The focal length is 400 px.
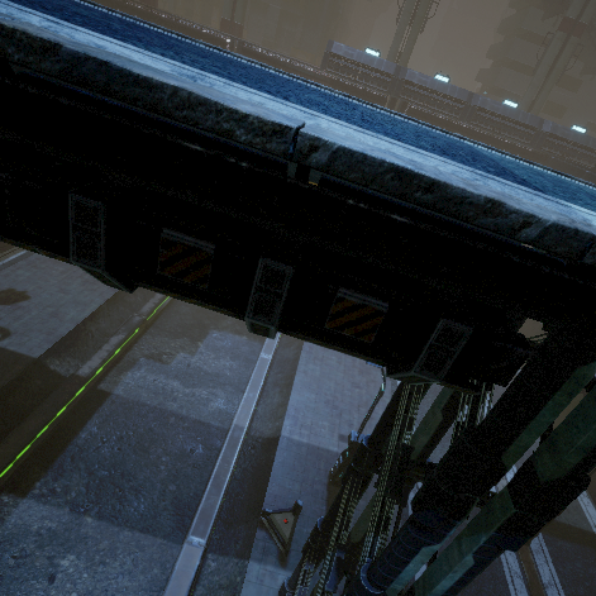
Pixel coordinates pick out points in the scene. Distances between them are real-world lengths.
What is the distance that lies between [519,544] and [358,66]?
34.9 m

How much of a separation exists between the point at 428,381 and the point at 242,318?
1652mm

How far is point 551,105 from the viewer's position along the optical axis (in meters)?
52.4

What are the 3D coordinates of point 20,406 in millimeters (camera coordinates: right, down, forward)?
(-10099, 4040, 14807)

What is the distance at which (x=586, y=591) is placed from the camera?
44.1ft

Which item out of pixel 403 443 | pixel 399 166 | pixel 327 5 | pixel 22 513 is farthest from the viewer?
pixel 327 5

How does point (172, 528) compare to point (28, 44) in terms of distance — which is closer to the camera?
point (28, 44)

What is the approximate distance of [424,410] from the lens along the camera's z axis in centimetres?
1984

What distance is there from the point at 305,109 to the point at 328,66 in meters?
34.8

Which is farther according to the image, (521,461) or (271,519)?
(521,461)

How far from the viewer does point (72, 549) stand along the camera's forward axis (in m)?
11.5

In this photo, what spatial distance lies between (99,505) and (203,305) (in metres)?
12.7

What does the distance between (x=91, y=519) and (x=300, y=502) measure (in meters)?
6.59

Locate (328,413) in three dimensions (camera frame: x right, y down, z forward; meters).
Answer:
(1.39, 5.24, 17.78)

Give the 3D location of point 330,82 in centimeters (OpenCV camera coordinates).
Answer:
(267, -1679, 3358)

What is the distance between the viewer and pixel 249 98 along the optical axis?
2.17 m

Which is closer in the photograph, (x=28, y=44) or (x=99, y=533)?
(x=28, y=44)

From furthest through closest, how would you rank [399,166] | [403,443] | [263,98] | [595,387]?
[403,443], [595,387], [263,98], [399,166]

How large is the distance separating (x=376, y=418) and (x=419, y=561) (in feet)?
45.4

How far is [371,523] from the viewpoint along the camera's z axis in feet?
19.7

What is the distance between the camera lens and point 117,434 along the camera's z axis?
15223 mm

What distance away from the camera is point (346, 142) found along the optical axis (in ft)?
5.51

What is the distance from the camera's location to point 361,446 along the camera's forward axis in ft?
25.4
